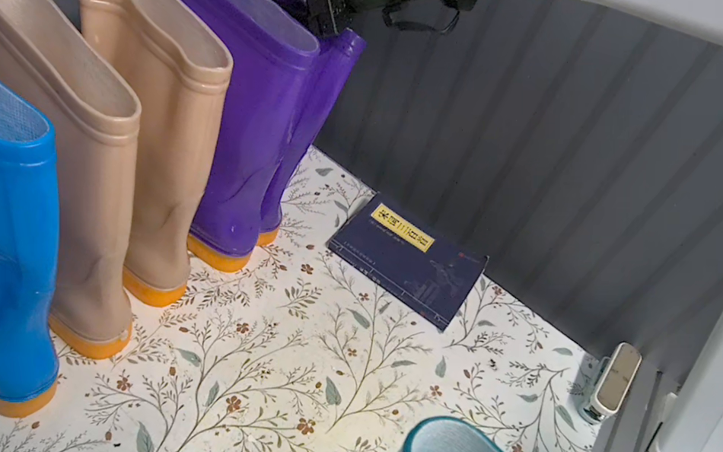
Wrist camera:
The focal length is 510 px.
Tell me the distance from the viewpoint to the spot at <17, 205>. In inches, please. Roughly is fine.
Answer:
I'd estimate 11 inches.
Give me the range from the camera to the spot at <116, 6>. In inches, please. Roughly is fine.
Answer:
Approximately 16 inches.
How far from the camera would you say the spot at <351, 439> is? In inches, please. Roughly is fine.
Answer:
It's about 19 inches away.
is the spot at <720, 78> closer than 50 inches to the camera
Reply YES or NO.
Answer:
YES.
